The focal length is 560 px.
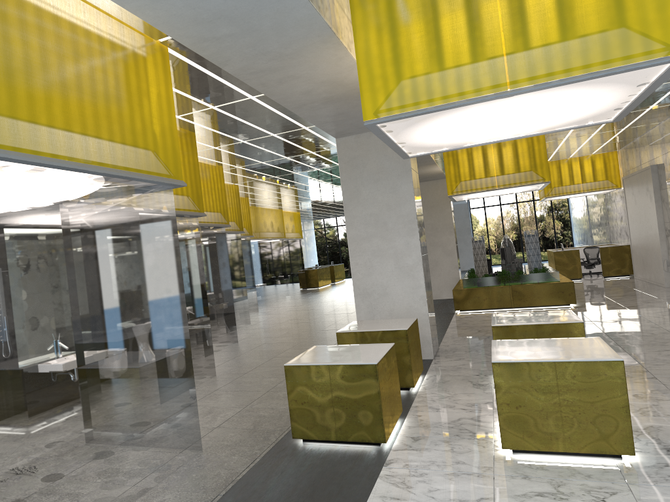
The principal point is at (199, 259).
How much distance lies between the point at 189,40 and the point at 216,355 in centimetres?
1112

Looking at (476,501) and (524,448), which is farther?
(524,448)

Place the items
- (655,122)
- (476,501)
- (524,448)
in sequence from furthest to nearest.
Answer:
(655,122), (524,448), (476,501)

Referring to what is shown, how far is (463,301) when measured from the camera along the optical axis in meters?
19.8

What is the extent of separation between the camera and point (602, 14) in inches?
219

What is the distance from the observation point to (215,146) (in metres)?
15.3

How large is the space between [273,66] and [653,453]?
6.58 meters

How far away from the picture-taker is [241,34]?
6.66m

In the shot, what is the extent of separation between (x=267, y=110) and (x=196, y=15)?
6441 millimetres

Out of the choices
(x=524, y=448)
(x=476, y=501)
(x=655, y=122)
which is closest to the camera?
(x=476, y=501)

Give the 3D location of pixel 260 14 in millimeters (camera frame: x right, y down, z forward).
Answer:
(690, -2712, 6181)

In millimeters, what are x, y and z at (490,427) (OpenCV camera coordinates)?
(4022, 2333, 7733)

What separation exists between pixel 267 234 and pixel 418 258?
22.3 meters

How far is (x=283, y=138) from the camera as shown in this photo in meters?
15.6

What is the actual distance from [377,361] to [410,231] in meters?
6.24

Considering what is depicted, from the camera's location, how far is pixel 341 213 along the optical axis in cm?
4848

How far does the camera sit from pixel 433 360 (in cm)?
1248

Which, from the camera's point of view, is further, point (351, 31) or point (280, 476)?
point (351, 31)

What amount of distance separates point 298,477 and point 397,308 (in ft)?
23.8

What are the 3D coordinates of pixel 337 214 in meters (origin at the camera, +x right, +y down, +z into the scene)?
(12.28, -3.99, 49.66)

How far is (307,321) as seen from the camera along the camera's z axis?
22406 millimetres

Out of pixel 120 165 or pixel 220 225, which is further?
pixel 220 225

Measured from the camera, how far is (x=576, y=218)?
41.4 metres
